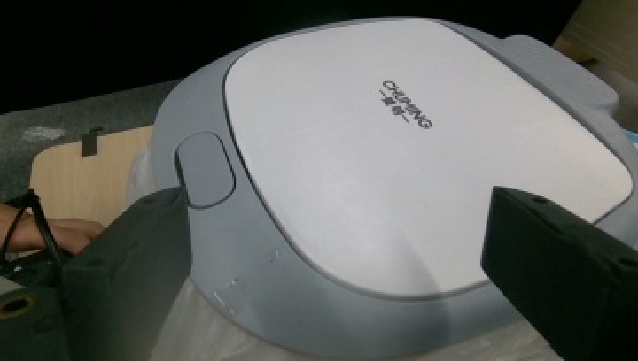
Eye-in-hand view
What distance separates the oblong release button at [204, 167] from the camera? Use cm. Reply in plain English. About 15.7cm.
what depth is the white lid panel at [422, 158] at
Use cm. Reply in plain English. Its depth is about 16.1cm.
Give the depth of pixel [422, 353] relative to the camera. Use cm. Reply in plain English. The camera is 12.1cm from pixel [422, 353].
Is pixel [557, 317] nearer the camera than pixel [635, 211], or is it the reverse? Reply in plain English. Pretty sure it's pixel [557, 317].
